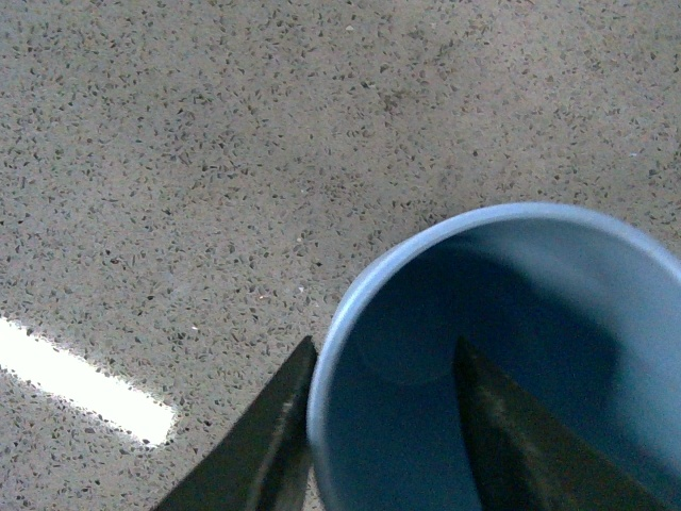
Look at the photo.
Question: How far away from the viewer does the spot at pixel (x=255, y=232) sit? Measure in cm. Roughly is fine.
Answer: roughly 18 cm

Question: Work out how far the spot at pixel (x=131, y=235) is from the spot at pixel (x=575, y=58). Measure in cm. Roughly is fine.
Answer: roughly 20 cm

Question: Next: the spot at pixel (x=575, y=58) or the spot at pixel (x=553, y=280), which is closer to the camera?
Answer: the spot at pixel (x=553, y=280)

Question: Estimate, in the real 3D scene, the distance from the spot at pixel (x=237, y=175) to the spot at pixel (x=553, y=280). Measure in cm. Roughly is fine.
Answer: roughly 13 cm

Question: Along the viewing direction, how far away is the spot at pixel (x=203, y=170)? Measure in cm. Roughly is fine.
Answer: roughly 18 cm

Question: distance from camera to the spot at pixel (x=237, y=175)? Measure in cm. Roughly is fine.
Answer: roughly 18 cm

